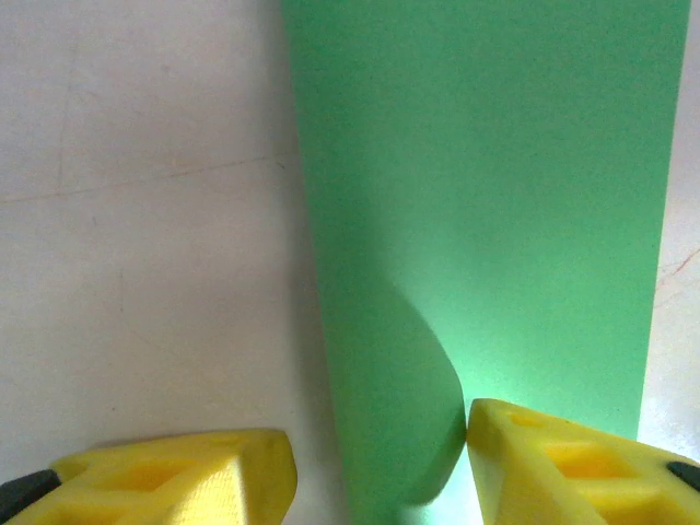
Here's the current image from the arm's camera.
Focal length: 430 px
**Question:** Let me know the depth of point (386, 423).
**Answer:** 8cm

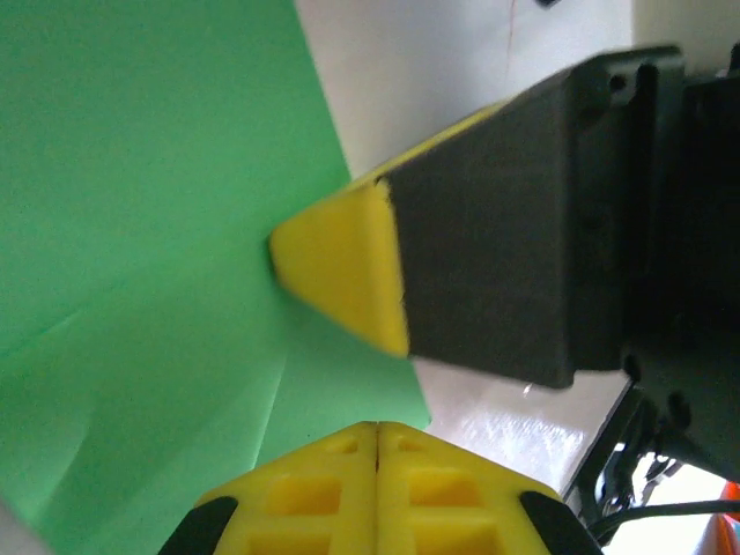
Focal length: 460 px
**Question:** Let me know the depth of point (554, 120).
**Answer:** 8cm

